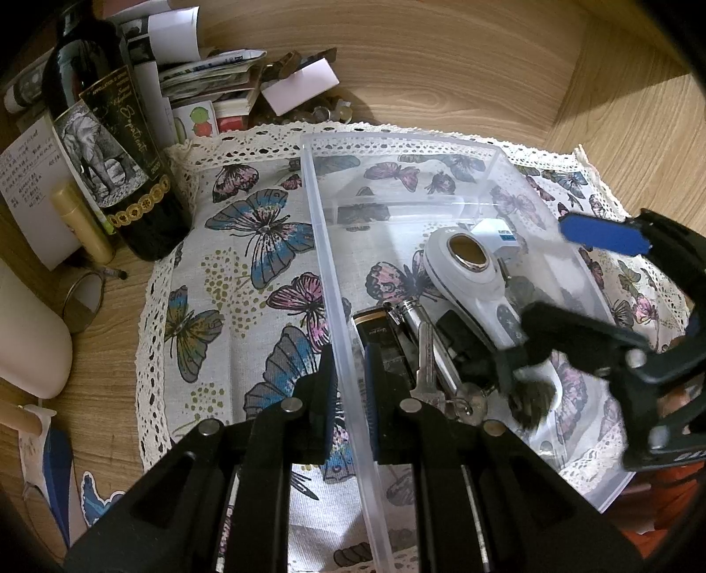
Point (306,490) sits 11.2cm from the camera.
The distance from point (227,299) to point (369,261) is 10.5cm.
Point (178,298) has a depth from the camera of 16.8cm.
The distance between the lens and point (227,299) is 17.1cm.
Seen from the camera, point (446,300) lies at a depth of 18.4cm.
